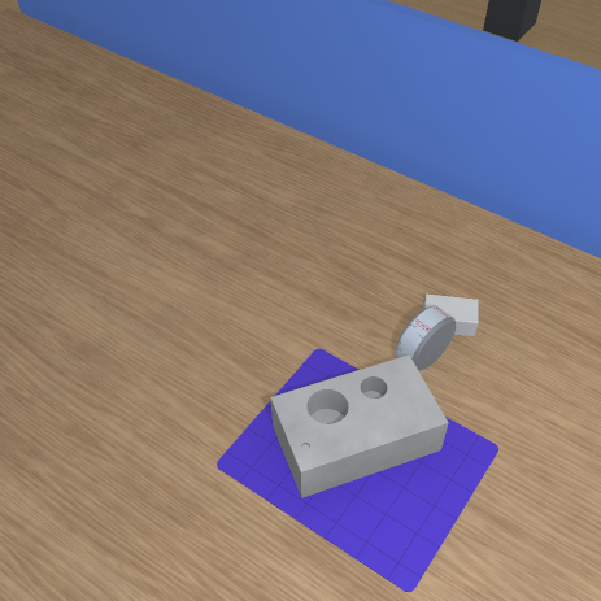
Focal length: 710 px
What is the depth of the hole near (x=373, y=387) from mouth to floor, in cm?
Roughly 3 cm
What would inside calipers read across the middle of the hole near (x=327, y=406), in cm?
Roughly 5 cm
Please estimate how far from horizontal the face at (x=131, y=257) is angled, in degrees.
Roughly 0 deg
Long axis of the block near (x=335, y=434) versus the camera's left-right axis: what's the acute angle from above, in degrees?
Roughly 20 deg
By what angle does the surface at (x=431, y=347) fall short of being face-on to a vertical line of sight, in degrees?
Roughly 89 deg
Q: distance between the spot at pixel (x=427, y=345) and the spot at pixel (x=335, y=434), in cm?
Roughly 18 cm
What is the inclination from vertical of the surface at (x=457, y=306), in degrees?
Roughly 90 deg
